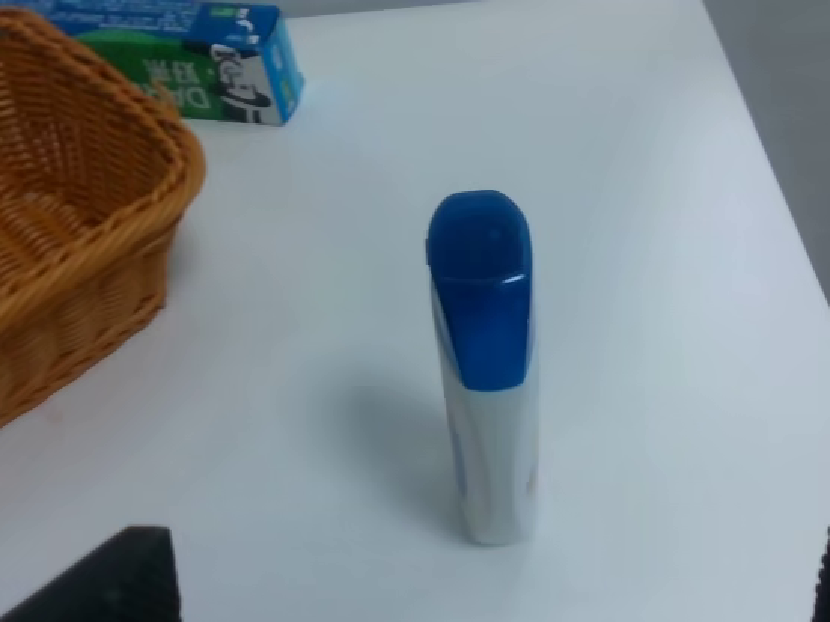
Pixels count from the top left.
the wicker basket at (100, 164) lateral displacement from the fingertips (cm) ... 19.1 left
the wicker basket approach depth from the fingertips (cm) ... 36.3
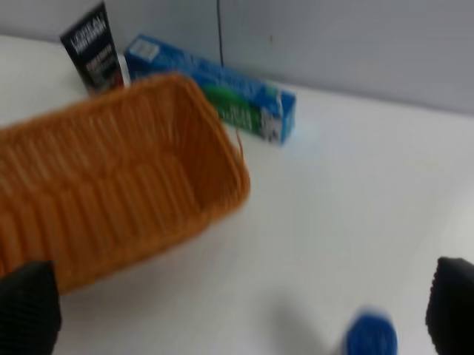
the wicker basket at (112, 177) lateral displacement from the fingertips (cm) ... 14.7 left
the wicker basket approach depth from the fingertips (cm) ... 38.9
